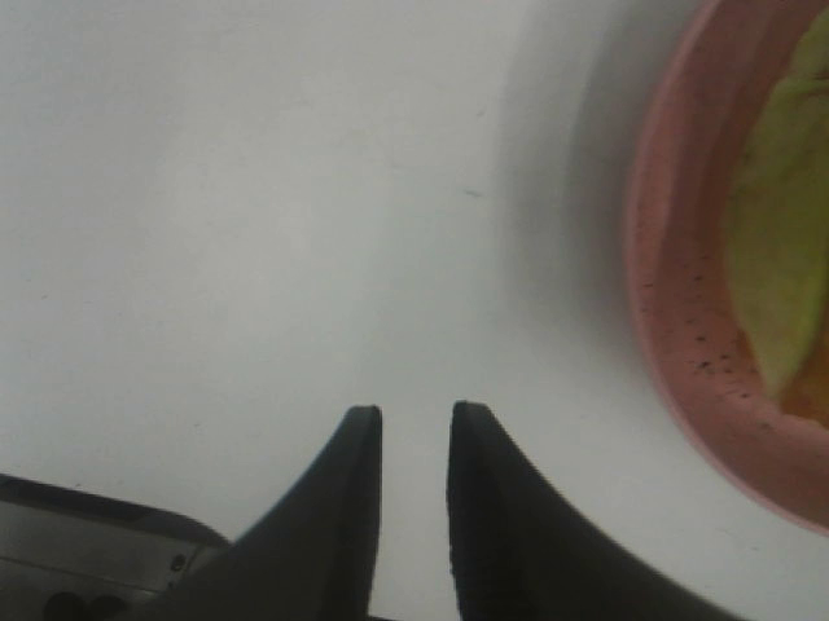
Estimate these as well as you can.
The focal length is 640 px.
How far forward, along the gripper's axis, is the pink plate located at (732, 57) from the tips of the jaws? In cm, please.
10.2 cm

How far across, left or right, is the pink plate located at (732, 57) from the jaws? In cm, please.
9.7 cm right

